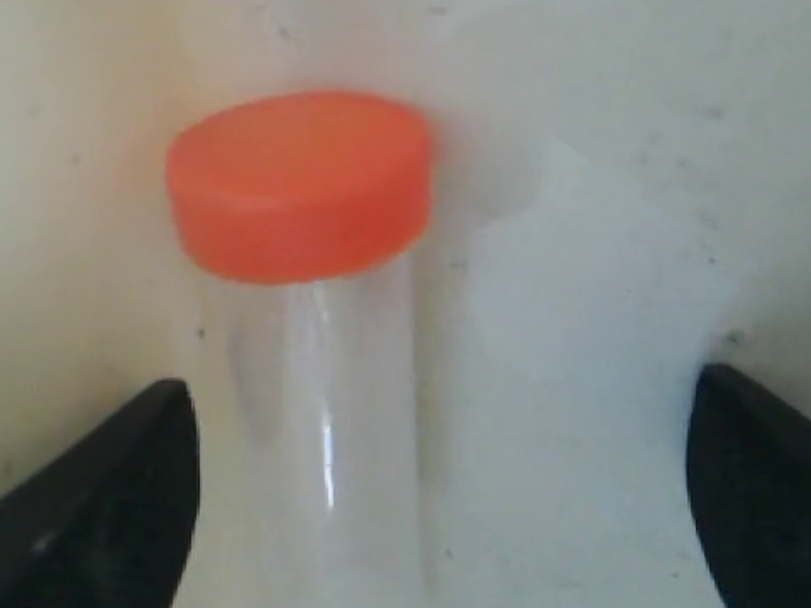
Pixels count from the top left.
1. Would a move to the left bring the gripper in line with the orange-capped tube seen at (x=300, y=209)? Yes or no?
yes
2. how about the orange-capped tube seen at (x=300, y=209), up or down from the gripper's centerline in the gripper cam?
up
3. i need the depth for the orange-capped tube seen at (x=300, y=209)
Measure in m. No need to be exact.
0.09 m
